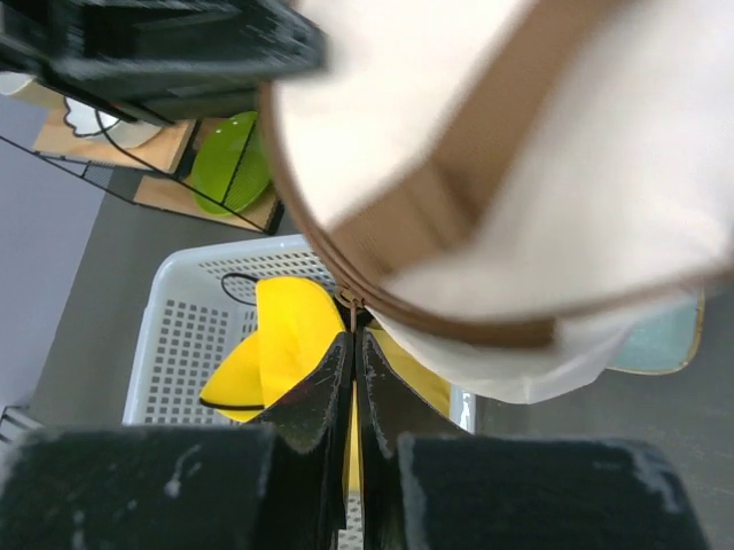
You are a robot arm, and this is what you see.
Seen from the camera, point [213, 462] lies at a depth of 3.2 centimeters.
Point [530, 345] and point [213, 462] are 11.9 centimeters apart.
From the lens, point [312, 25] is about 14.6 centimeters away.
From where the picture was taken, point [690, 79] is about 12.7 centimeters away.
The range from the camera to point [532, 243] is 13.6 centimeters.
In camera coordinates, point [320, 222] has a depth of 15.3 centimeters.
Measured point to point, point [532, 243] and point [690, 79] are 6.3 centimeters apart.
